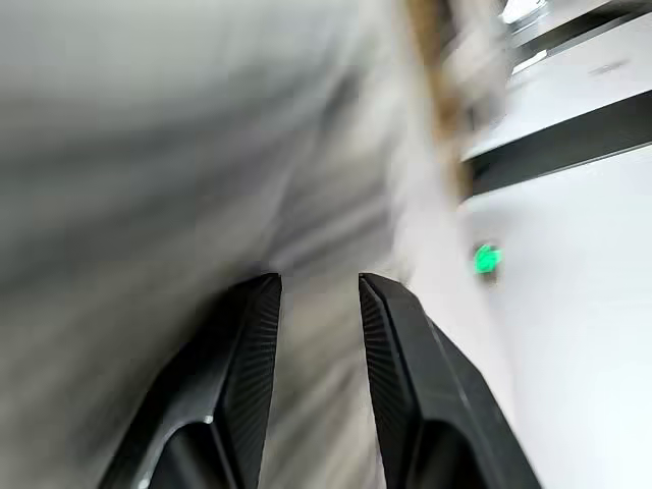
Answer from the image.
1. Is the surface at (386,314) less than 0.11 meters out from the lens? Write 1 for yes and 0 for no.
1
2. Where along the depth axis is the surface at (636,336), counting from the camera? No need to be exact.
About 0.82 meters.
